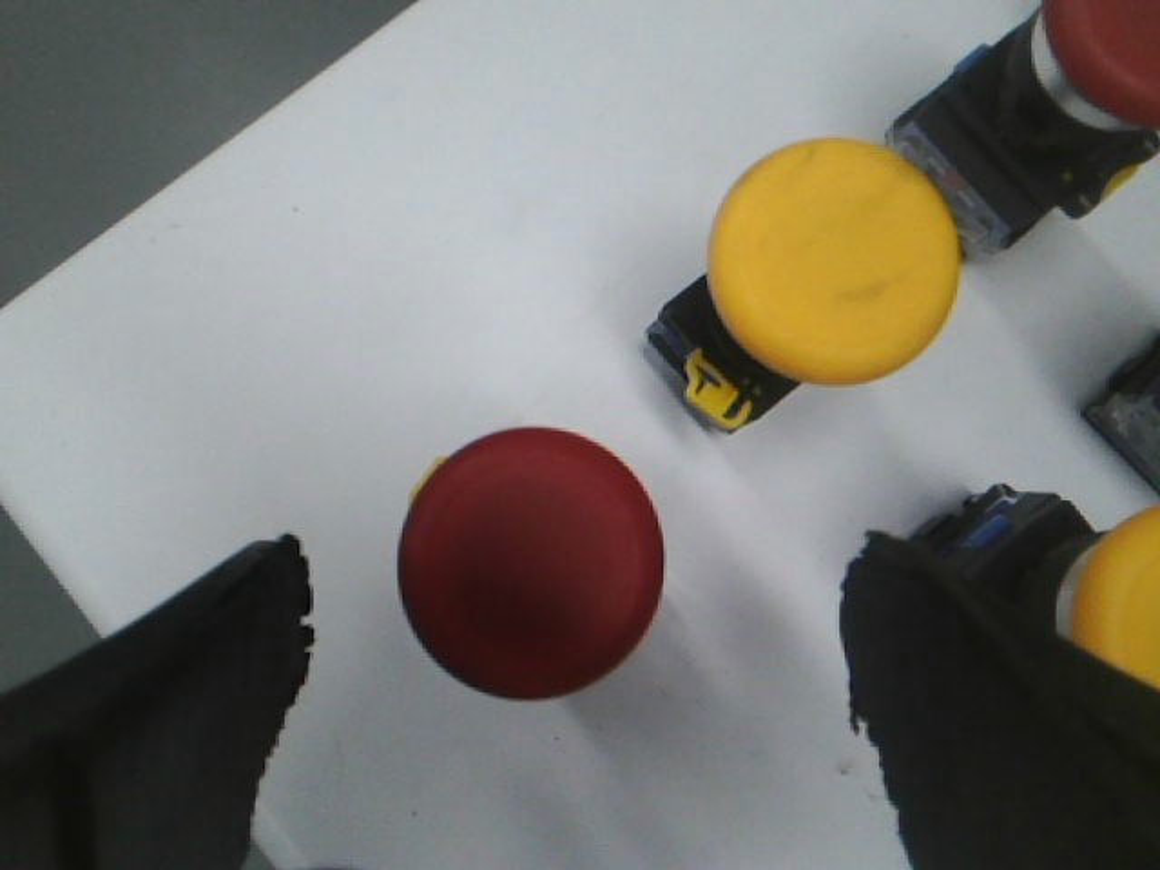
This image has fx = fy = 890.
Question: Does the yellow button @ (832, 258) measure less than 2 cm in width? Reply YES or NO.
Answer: NO.

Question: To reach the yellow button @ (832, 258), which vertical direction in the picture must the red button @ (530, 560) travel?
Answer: Up.

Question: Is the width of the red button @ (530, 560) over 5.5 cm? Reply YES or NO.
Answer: NO.

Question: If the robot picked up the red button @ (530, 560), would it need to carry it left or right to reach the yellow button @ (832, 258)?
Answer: Right.

